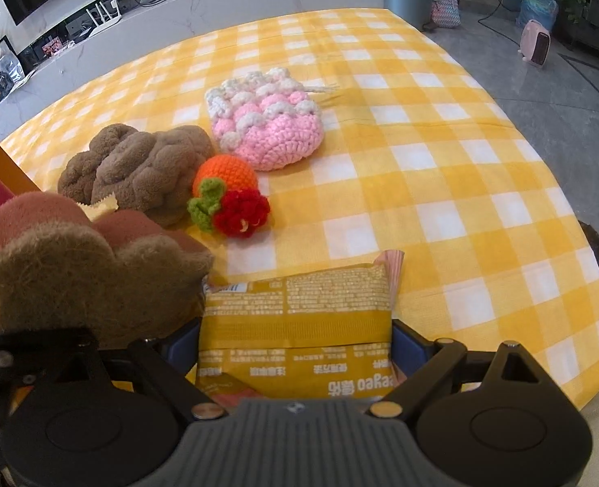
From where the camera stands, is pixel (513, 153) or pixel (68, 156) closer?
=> pixel (513, 153)
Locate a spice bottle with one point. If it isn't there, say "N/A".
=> N/A
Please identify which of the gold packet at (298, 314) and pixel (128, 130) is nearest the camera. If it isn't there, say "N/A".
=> gold packet at (298, 314)
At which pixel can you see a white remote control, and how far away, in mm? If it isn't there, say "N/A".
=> N/A
